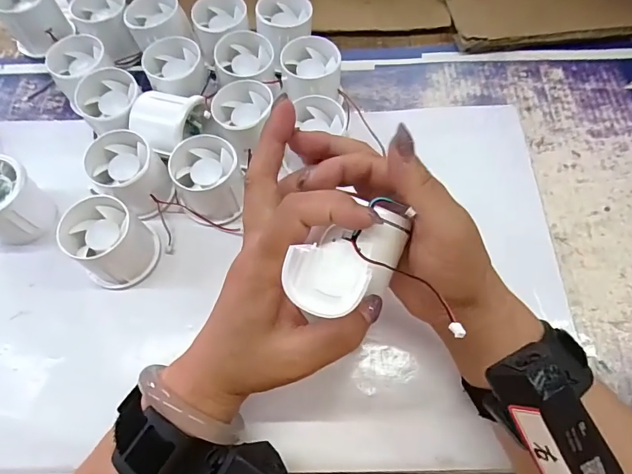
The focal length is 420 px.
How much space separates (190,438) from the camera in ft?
0.748

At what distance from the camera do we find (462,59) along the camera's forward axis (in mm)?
411

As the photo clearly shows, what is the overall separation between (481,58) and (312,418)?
0.361m

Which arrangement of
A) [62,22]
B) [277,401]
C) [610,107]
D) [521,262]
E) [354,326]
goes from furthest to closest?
[62,22]
[610,107]
[521,262]
[277,401]
[354,326]

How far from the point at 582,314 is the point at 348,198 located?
8.76 inches

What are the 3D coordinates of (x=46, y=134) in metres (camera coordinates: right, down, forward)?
(-0.254, -0.097, 0.397)

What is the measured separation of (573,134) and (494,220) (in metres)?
0.112

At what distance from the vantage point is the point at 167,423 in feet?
0.744

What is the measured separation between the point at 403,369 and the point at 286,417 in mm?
88

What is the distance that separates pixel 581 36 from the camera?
397mm

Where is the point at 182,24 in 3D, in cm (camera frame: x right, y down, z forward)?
(-12.3, -19.7, 39.0)

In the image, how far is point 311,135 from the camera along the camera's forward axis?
25.3 centimetres

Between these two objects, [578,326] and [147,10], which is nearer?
[578,326]

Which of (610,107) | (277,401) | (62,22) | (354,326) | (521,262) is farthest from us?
(62,22)

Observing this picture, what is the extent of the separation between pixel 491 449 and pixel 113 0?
49.8 cm

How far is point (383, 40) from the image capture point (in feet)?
1.411

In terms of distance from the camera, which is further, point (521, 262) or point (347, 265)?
point (521, 262)

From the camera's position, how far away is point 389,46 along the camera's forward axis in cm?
42.6

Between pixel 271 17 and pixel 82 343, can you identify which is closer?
pixel 82 343

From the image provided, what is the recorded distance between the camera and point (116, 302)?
12.89 inches

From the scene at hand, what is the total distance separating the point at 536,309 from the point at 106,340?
324 mm

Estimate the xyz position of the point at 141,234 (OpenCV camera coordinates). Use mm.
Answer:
(-138, -2, 332)

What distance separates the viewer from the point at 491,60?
16.11 inches
